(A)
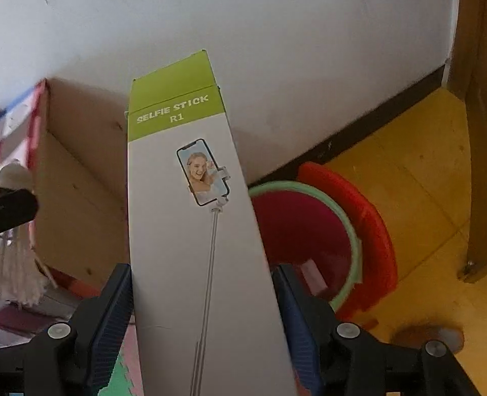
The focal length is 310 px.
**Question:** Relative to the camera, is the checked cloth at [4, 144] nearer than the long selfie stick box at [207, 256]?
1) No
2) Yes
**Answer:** 1

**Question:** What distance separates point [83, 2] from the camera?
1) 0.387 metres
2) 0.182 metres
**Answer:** 1

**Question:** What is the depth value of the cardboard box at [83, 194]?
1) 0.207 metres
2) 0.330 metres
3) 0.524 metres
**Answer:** 3

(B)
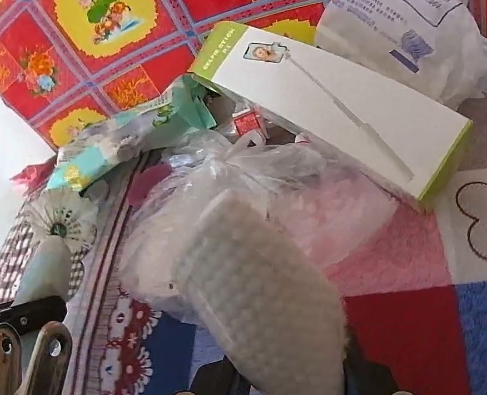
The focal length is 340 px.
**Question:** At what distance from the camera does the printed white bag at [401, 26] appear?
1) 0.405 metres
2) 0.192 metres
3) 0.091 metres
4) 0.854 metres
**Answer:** 2

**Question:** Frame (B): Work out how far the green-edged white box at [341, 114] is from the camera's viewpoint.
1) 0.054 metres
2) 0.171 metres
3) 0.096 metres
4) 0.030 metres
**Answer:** 2

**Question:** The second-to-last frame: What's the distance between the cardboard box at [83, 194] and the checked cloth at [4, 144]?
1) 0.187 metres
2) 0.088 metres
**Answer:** 1

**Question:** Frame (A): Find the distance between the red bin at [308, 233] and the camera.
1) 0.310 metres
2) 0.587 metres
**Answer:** 2

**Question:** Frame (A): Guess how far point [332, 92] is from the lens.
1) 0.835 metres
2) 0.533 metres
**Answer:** 1

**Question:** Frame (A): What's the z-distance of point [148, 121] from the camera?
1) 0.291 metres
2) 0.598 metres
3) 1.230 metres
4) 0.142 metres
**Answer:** 4

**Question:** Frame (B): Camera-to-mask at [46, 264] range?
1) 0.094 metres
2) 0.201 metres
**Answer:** 2

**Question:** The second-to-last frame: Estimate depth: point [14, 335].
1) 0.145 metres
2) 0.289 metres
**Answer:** 2

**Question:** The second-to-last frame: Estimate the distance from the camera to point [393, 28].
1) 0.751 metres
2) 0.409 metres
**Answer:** 1

